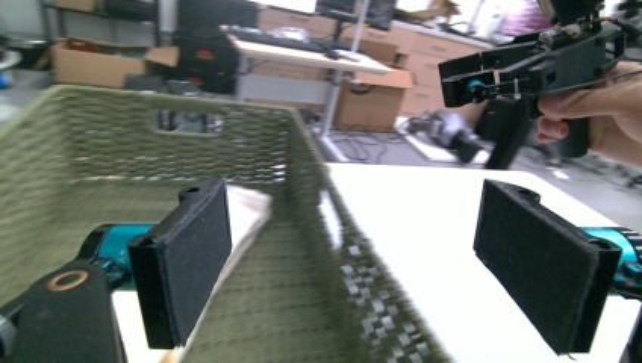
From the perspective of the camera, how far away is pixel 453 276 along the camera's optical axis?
0.397 meters

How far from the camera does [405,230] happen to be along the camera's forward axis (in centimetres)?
46.1

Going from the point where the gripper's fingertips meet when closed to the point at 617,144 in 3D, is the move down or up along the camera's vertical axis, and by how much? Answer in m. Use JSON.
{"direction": "up", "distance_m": 0.038}

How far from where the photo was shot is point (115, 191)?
39.2cm

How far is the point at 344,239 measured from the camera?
26.8cm

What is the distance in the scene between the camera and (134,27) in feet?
8.406

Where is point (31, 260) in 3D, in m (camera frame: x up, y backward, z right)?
(-0.069, -0.284, -0.253)

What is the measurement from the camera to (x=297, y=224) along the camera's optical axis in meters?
0.403

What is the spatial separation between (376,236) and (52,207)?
0.361 meters

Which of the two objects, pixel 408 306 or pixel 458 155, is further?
pixel 458 155

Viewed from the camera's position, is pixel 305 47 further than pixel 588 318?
Yes

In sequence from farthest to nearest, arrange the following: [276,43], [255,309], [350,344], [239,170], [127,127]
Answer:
[276,43]
[239,170]
[127,127]
[255,309]
[350,344]

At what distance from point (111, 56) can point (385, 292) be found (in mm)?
2527

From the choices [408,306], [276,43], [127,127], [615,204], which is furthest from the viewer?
[615,204]

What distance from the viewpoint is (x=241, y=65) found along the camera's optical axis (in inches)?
71.15

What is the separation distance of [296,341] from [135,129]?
29.8 centimetres

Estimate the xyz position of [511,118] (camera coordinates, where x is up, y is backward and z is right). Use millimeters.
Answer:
(291, -1508, 876)

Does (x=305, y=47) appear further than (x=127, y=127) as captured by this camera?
Yes

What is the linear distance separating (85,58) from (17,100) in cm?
45.1

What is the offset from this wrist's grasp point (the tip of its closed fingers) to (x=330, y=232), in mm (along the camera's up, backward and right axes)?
(-38, -182, -1)

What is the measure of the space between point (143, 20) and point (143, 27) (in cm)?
10.7

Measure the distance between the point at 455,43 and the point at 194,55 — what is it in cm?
219.3

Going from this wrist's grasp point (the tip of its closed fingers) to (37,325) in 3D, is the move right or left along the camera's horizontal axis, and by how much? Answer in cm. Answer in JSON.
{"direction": "left", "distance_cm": 5.2}

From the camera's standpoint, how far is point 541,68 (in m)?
0.234

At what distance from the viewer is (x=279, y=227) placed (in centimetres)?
40.0

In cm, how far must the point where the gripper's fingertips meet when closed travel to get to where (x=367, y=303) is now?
14.7

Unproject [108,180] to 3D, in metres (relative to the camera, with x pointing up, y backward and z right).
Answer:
(0.001, -0.401, -0.262)
